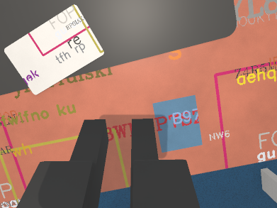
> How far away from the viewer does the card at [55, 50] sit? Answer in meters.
0.165 m.
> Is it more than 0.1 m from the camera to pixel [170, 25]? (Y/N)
Y.
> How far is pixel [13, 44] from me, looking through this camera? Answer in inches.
6.4 in.
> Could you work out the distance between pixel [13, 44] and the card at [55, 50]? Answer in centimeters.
4.1 cm.
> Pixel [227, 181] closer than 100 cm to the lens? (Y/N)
N.
